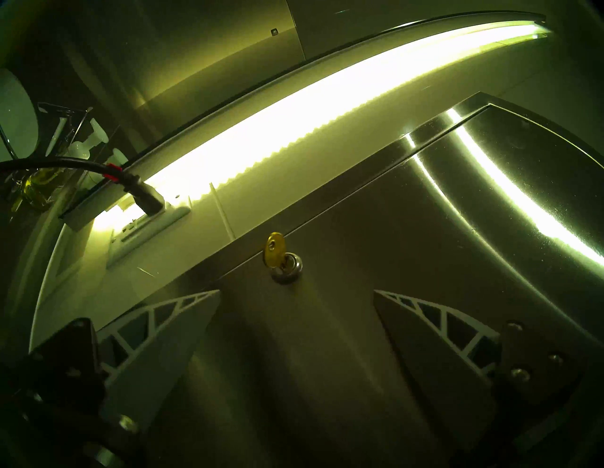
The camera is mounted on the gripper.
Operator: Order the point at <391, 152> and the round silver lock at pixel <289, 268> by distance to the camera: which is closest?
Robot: The round silver lock at pixel <289, 268>
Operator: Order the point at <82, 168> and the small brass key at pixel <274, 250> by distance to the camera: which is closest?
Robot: The small brass key at pixel <274, 250>
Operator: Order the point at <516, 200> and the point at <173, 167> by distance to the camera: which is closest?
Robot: The point at <516, 200>
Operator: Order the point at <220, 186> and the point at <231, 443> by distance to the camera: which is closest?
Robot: The point at <231, 443>
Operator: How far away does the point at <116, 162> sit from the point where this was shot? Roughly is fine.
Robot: 38 centimeters
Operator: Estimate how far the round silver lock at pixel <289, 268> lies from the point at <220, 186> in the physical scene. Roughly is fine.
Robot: 16 centimeters
